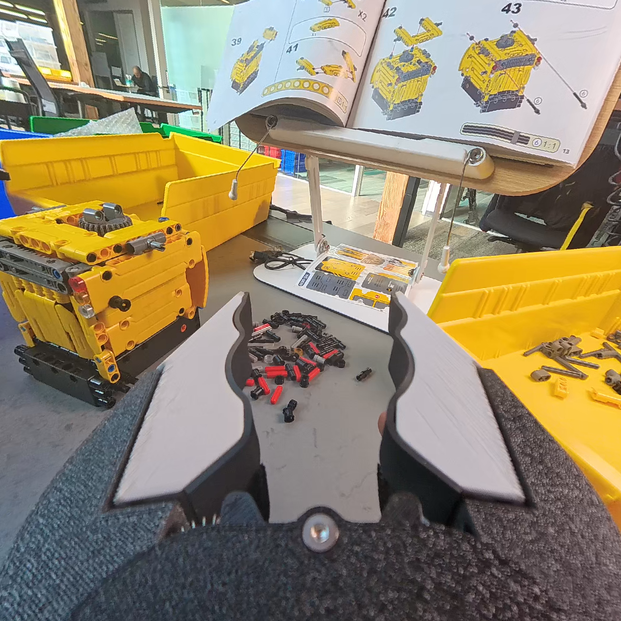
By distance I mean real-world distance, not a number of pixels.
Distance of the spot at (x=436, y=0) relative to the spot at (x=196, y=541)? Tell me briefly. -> Just about 0.374 metres.
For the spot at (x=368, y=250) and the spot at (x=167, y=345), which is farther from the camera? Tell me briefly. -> Farther: the spot at (x=368, y=250)
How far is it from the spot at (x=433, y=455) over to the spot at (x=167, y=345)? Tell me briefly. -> Approximately 0.241 metres.
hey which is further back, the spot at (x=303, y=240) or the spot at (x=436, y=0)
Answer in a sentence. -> That would be the spot at (x=303, y=240).
